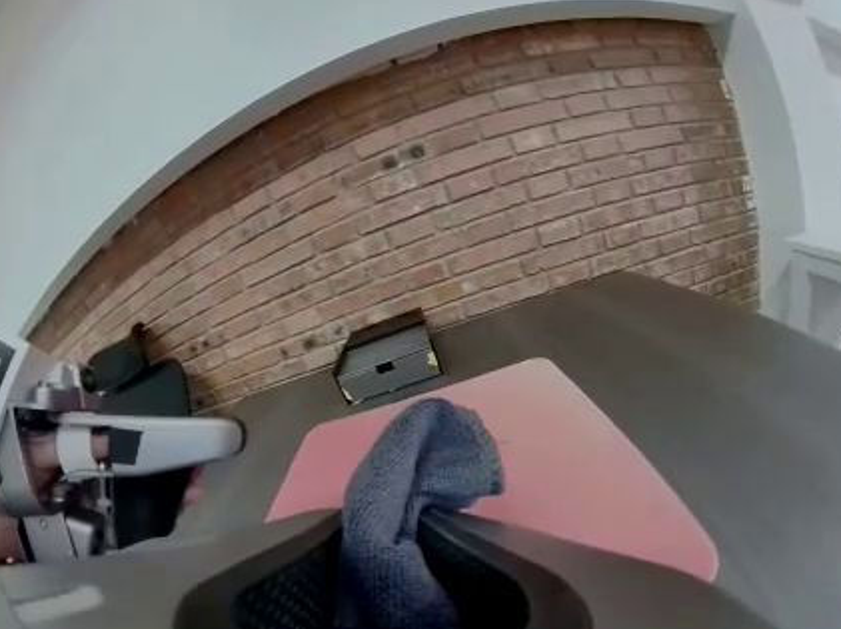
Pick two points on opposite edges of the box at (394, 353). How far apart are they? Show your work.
Real size ≈ 20.2 cm
Edges: (333, 374), (430, 341)
Apparent size = sqrt((430 - 333)^2 + (374 - 341)^2) = 102 px
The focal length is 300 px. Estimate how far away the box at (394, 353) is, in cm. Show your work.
Depth = focal length * real size / apparent size = 300 * 20.2 / 102 = 59.4 cm
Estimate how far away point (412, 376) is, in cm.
56.4
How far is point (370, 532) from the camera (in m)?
0.081
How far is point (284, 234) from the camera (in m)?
0.736
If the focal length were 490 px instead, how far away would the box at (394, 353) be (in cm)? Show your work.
Depth = focal length * real size / apparent size = 490 * 20.2 / 102 = 97.0 cm
